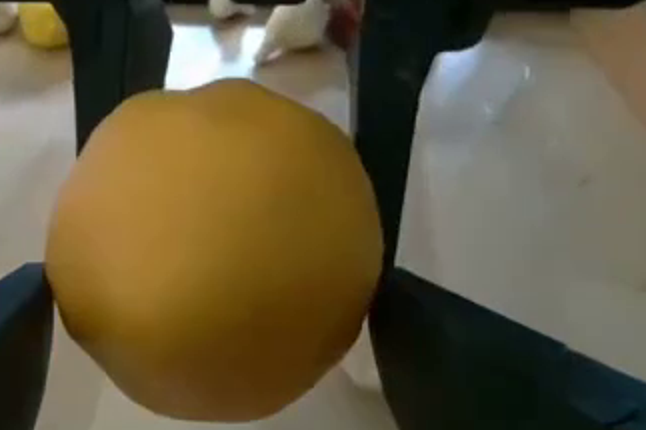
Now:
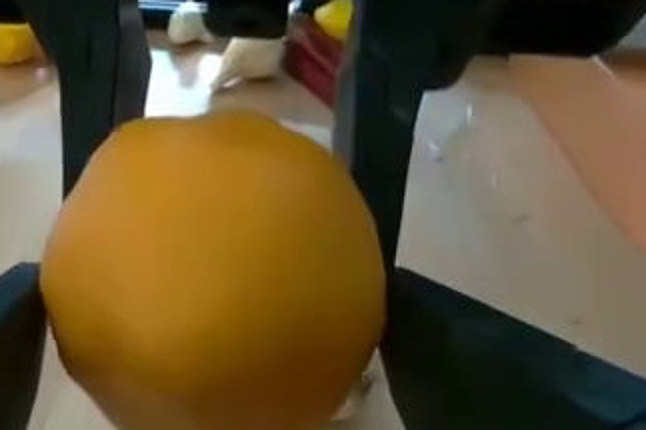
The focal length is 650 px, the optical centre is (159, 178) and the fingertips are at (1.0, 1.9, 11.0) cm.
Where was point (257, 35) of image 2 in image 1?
[278, 2]
